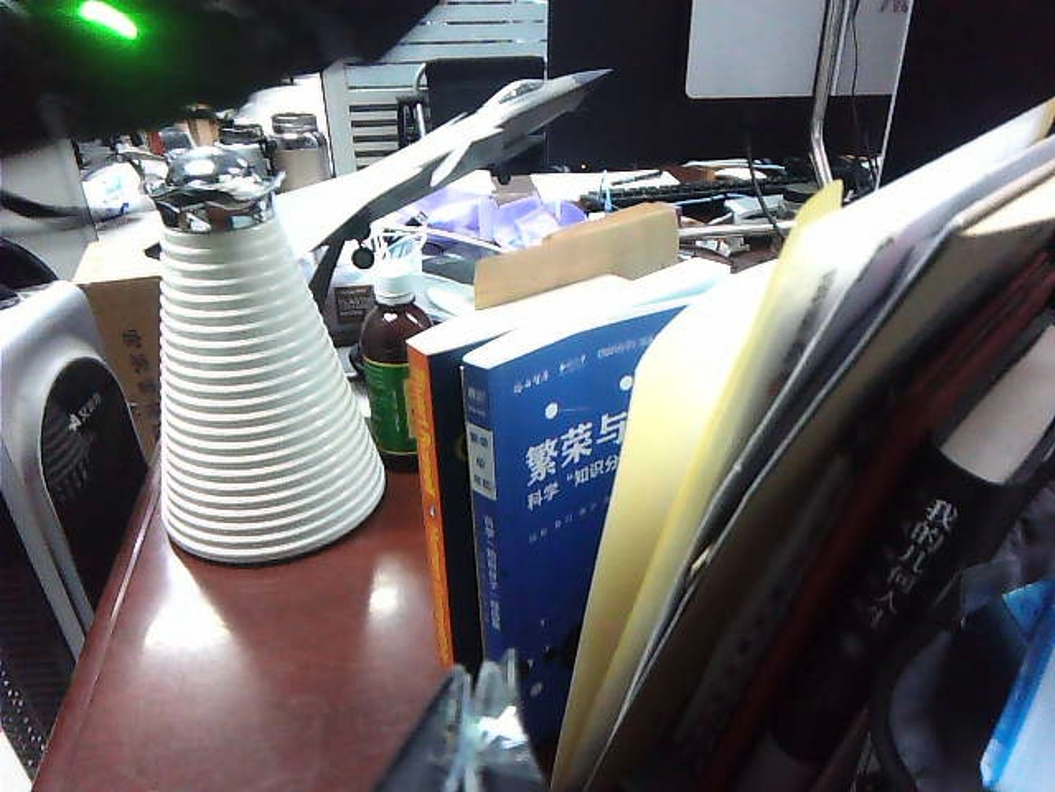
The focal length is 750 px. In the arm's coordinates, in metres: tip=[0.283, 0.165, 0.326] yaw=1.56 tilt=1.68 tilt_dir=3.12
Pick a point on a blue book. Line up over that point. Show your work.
Blue book: at (544, 388)
Where the gripper would land: below the image
Error right in the image: about 0.006 m
Error up in the image: about 0.223 m
Image right, in the arm's axes = (cos(yaw), sin(yaw)) = (cos(1.56), sin(1.56)) = (0.011, 1.000)
Image up, in the arm's axes = (-sin(yaw), cos(yaw)) = (-1.000, 0.011)
Move = error right * image right + error up * image up = 0.006 * (0.011, 1.000) + 0.223 * (-1.000, 0.011) = (-0.223, 0.008) m
New position = tip + move = (0.283, 0.165) + (-0.223, 0.008) = (0.060, 0.173) m
Length of the move = sqrt((-0.223)^2 + 0.008^2) = 0.223 m
Lined up to begin with (within 0.02 m)? 0.223 >= 0.02, so no
